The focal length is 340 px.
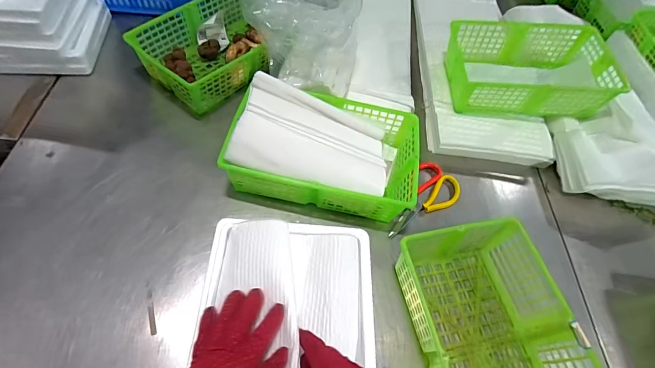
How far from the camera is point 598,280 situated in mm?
656

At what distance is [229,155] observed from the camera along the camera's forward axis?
0.565m

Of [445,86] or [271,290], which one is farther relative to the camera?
[445,86]

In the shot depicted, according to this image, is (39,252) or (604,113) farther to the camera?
(604,113)

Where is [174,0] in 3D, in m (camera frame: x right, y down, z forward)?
(-0.387, -0.463, 0.847)

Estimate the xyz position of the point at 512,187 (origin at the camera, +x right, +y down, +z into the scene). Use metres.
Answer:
(0.394, 0.008, 0.742)

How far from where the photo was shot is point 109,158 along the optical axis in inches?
25.64

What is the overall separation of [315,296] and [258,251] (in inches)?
3.92

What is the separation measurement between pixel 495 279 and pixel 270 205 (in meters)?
0.433

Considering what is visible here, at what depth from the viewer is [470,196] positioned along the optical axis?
2.348ft

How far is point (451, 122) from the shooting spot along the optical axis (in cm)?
77.0

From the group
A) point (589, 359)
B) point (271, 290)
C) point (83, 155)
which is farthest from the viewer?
point (83, 155)

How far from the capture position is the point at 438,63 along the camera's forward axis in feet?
2.808

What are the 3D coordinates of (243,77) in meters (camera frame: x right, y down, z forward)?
(-0.190, -0.240, 0.764)

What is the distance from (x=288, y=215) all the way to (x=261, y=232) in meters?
0.170

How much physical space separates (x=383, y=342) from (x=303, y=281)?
0.186 metres

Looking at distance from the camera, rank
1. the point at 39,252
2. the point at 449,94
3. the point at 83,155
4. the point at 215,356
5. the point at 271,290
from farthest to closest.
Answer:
the point at 449,94, the point at 83,155, the point at 39,252, the point at 271,290, the point at 215,356

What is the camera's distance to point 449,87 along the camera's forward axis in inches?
32.25

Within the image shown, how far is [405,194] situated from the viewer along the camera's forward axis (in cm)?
61.6

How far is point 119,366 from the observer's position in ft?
1.600

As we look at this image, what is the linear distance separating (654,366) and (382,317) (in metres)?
0.469

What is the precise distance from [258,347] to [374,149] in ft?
1.369

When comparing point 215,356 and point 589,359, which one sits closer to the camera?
point 215,356
